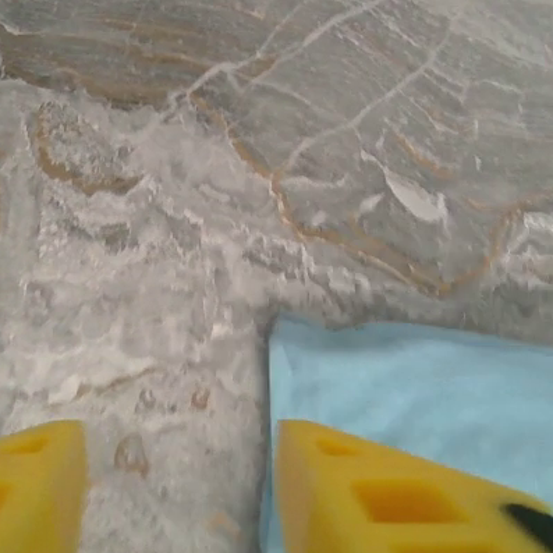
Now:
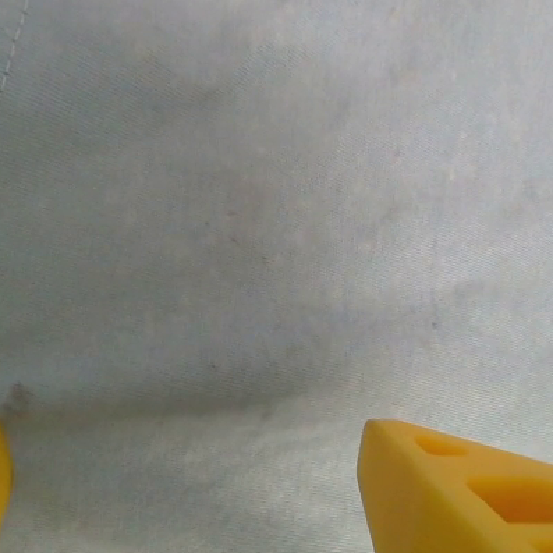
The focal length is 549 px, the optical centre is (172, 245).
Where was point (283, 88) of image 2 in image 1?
out of view
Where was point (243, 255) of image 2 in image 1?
out of view
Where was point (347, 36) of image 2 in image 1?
out of view
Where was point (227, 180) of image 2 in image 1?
out of view
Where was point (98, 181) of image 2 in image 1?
out of view
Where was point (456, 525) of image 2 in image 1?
on the gripper
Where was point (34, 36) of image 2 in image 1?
out of view
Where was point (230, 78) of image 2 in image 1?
out of view
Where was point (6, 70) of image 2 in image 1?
out of view
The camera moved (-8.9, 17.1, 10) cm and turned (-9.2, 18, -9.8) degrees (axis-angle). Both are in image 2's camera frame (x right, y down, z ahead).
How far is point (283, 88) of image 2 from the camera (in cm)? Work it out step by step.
Same point in image 1: out of view, so can't triangulate
Depth ≈ 11.2 cm
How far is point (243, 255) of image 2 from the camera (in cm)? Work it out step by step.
Same point in image 1: out of view, so can't triangulate
Depth ≈ 11.0 cm
